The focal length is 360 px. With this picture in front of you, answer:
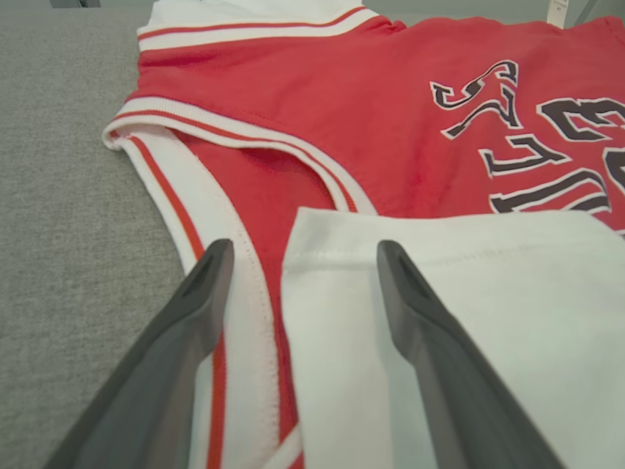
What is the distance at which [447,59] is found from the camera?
0.217 meters

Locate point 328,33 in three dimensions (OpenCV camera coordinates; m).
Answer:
(0.010, -0.121, 0.214)

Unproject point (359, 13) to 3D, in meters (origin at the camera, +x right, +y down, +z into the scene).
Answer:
(0.031, -0.144, 0.230)

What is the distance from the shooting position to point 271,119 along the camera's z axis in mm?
150

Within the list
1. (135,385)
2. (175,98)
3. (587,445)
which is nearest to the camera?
(135,385)

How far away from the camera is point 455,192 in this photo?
14.0cm

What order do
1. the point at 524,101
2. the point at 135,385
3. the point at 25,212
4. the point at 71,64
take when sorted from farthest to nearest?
the point at 524,101
the point at 71,64
the point at 25,212
the point at 135,385

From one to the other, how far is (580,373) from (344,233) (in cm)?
7.2

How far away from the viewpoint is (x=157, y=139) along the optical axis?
0.135m

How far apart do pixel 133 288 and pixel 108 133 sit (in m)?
0.069

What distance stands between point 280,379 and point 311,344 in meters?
0.012

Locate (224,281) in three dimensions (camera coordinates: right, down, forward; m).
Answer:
(-0.023, 0.012, 0.093)

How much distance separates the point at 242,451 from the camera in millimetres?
81

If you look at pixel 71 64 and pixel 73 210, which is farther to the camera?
pixel 71 64

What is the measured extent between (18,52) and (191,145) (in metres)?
0.136

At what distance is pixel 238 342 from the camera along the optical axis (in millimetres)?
95

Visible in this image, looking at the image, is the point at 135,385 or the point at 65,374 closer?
the point at 135,385

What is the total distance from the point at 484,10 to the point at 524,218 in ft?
2.403

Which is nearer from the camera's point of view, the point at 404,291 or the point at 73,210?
the point at 404,291

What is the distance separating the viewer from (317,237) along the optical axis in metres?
0.109

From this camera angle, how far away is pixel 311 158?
0.135 meters

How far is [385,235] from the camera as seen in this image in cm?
11.7

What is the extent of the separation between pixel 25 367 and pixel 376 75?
7.42 inches
